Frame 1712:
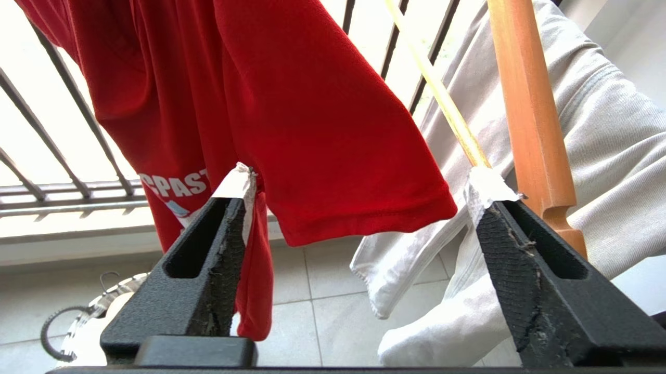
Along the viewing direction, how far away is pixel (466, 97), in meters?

0.492 metres

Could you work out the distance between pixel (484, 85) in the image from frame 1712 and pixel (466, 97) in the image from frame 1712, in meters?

0.029 metres

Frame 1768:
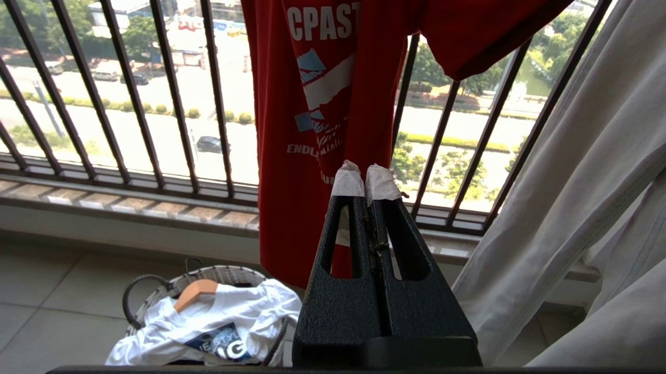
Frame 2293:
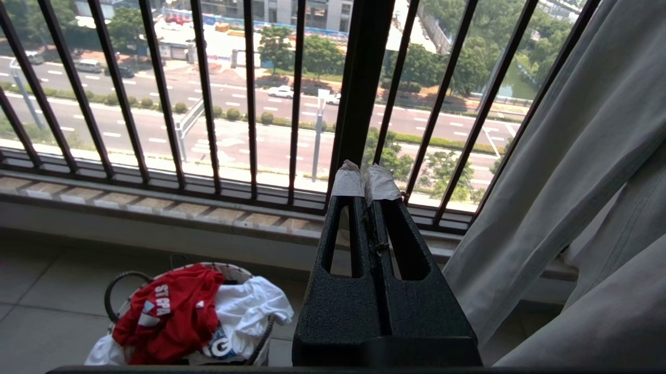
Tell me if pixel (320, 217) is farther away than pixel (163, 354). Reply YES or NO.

YES

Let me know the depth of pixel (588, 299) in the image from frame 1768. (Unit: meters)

1.172 metres

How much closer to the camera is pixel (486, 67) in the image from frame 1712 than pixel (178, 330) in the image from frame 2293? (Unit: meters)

0.193 metres

